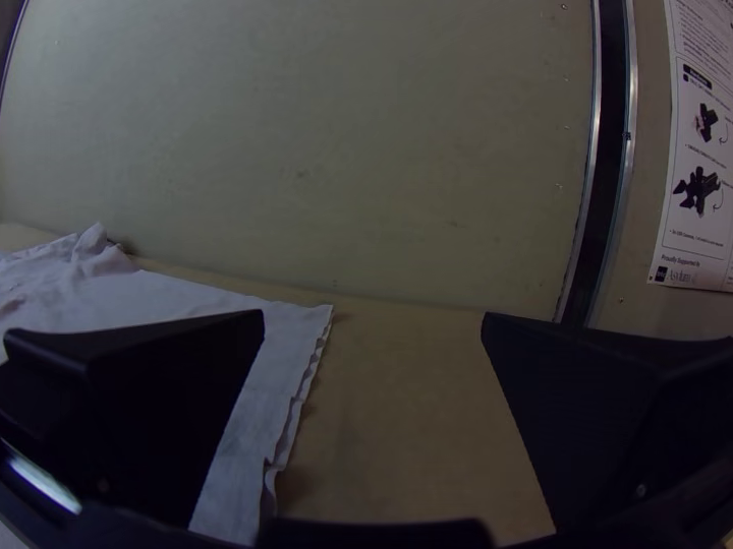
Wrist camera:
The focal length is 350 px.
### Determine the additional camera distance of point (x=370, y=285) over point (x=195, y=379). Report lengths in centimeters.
51.5 centimetres.

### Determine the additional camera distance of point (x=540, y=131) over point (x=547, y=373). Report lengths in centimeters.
43.4 centimetres.

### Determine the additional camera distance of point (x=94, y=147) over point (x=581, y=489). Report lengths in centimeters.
47.4 centimetres.

